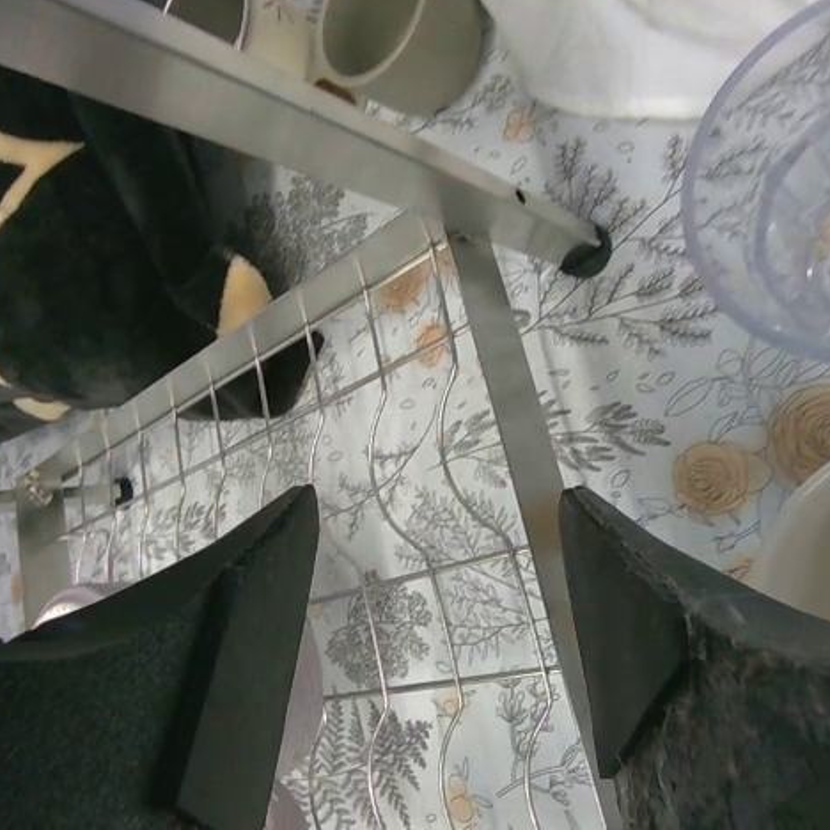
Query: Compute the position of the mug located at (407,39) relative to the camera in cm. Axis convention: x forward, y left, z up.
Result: (28.1, 1.4, 15.2)
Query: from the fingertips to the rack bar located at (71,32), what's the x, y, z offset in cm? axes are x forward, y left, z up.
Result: (-2.7, 6.6, 8.6)
